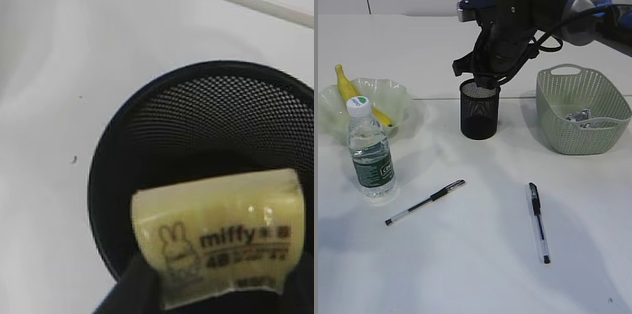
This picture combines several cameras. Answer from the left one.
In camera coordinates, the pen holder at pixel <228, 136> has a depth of 238 mm.
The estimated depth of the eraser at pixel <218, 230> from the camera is 104 mm.
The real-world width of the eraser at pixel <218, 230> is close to 32 mm.
